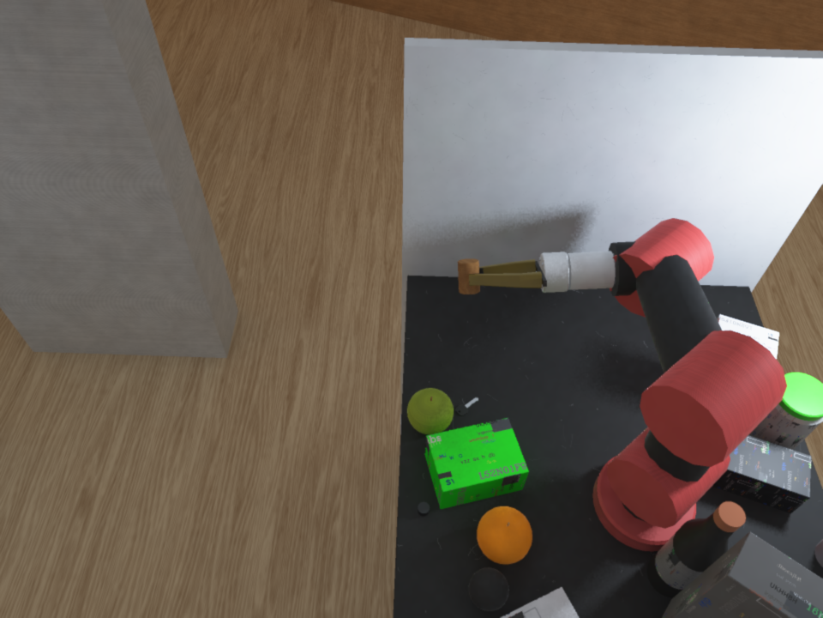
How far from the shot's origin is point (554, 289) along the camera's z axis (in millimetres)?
1045

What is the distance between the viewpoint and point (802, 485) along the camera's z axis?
98.1 cm

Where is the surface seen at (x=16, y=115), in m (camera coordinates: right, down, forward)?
(-0.811, -0.397, 1.391)

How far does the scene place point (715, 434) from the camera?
2.367ft

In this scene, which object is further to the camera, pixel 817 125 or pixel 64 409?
pixel 64 409

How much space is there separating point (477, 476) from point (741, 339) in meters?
0.41

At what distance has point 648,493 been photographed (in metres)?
0.88

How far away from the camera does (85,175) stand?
1.51 metres

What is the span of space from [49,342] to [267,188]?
93.9 centimetres

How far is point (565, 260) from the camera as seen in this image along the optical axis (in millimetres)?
1032

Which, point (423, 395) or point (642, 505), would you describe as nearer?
point (642, 505)

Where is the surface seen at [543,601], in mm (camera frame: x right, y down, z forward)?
(179, 398, 923)

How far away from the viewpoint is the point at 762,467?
99.7cm

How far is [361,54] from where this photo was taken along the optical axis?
312.9cm

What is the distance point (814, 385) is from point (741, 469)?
0.552 ft

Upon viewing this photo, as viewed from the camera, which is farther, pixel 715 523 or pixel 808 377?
pixel 808 377

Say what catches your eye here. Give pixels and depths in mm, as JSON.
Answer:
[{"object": "jar", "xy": [793, 413], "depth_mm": 987}, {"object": "cylinder", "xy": [464, 275], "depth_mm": 1055}]

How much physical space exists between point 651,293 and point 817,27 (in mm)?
2411
